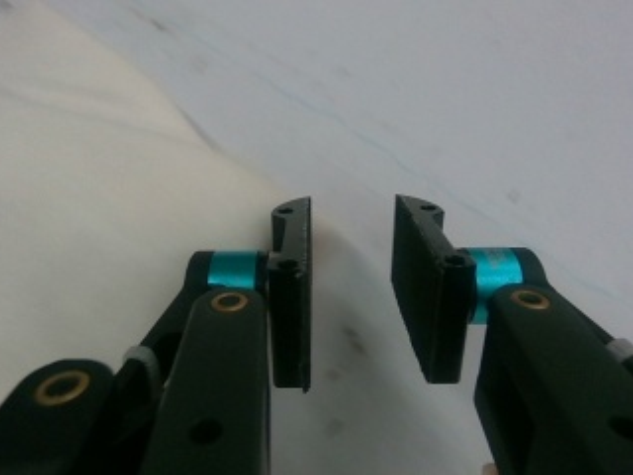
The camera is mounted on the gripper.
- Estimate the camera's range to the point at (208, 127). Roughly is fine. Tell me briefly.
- In this image, the depth of the point at (208, 127) is roughly 0.15 metres.
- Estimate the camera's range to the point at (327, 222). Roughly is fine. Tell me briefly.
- In this image, the depth of the point at (327, 222) is roughly 0.13 metres.
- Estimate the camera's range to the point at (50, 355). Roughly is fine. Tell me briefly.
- In this image, the depth of the point at (50, 355) is roughly 0.11 metres.
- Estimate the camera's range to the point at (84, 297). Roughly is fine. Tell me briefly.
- In this image, the depth of the point at (84, 297) is roughly 0.12 metres.
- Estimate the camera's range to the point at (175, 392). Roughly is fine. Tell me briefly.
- In this image, the depth of the point at (175, 392) is roughly 0.05 metres.
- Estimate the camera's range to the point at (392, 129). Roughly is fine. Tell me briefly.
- In this image, the depth of the point at (392, 129) is roughly 0.15 metres.
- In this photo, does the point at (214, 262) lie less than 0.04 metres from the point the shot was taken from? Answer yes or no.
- no
